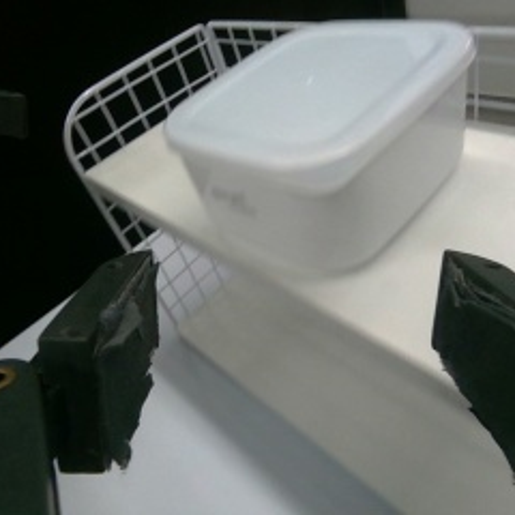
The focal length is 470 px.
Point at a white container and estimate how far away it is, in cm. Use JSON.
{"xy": [316, 138], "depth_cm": 18.2}
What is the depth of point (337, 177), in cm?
17.1
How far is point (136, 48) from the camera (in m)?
0.91
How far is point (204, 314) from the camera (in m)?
0.48
